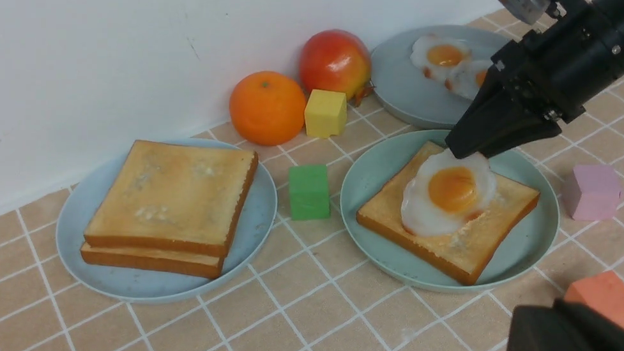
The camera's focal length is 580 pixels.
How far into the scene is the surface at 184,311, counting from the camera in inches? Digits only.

18.1

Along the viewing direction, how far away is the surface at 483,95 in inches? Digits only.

17.4

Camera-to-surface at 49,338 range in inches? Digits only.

17.5

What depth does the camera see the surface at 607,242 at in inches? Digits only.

19.6

